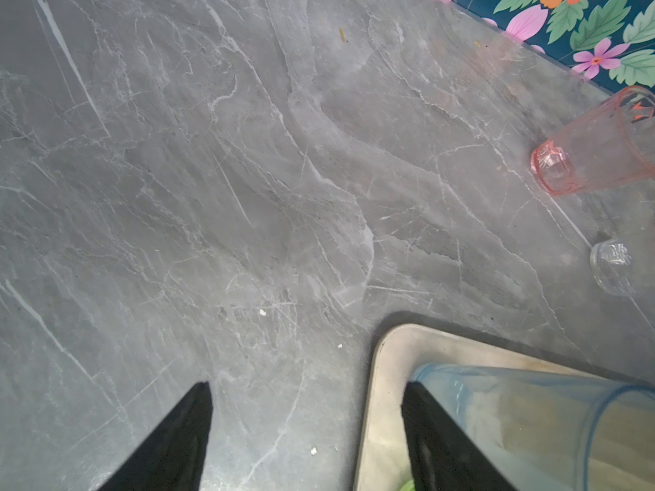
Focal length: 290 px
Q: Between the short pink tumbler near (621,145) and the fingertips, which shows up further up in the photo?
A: the short pink tumbler near (621,145)
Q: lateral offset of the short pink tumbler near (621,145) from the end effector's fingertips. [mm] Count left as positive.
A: -282
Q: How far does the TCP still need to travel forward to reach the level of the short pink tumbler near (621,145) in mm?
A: 202
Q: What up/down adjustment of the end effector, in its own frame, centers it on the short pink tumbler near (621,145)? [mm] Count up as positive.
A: 35
